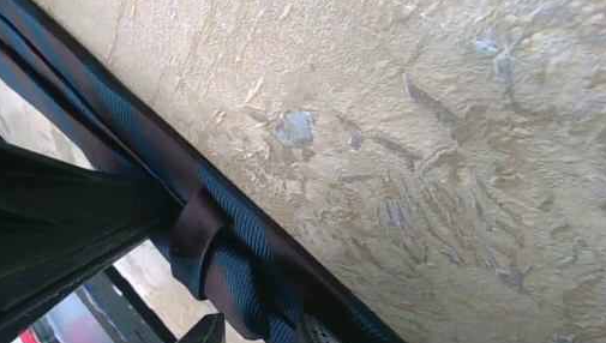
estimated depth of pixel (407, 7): 8.3 cm
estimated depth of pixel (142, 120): 16.7 cm
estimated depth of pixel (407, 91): 9.1 cm
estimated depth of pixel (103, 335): 44.5 cm
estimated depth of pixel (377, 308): 12.9 cm
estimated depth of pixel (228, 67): 12.5 cm
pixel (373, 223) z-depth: 11.4 cm
